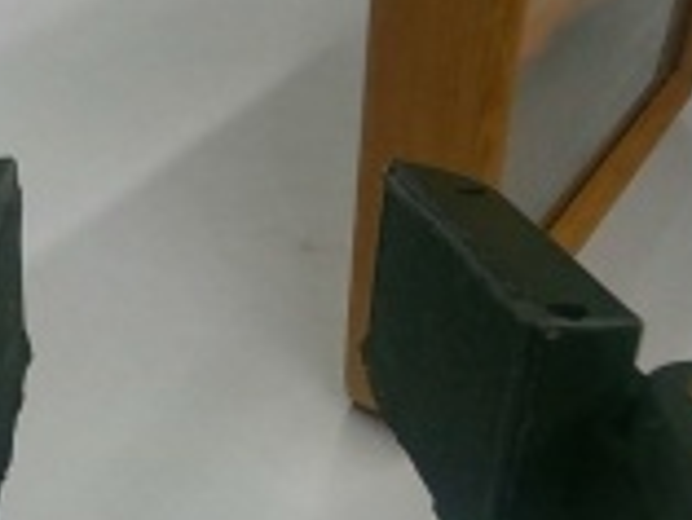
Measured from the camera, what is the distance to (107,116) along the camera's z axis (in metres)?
0.261

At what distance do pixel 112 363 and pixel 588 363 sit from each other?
0.133 meters

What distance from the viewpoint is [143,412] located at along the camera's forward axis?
19.0 centimetres

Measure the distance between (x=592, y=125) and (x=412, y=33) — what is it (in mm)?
97

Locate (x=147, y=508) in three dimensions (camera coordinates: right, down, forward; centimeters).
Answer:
(-3.7, 4.6, 17.4)

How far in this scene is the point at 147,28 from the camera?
300 mm

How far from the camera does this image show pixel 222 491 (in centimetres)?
18.1

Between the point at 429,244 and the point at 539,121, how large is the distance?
0.106 m

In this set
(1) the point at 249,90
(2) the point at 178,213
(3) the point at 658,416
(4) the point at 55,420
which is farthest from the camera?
(1) the point at 249,90

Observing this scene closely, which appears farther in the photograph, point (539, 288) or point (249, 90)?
point (249, 90)

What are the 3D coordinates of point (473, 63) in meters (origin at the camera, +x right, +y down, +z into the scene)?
(0.018, -0.030, 0.153)

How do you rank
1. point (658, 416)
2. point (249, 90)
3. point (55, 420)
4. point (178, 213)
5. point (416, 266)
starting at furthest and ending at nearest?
point (249, 90)
point (178, 213)
point (55, 420)
point (416, 266)
point (658, 416)

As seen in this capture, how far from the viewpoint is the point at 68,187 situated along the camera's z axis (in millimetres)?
235

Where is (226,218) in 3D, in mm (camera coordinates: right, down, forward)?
(-30, -11, 241)

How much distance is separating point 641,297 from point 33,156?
158 millimetres

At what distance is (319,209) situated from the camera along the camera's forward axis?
0.252 metres

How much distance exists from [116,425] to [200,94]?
0.124 m

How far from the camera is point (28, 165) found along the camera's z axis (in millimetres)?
238

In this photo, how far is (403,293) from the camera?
0.105 m

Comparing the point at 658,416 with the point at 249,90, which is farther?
the point at 249,90

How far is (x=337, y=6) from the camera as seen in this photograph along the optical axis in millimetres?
339
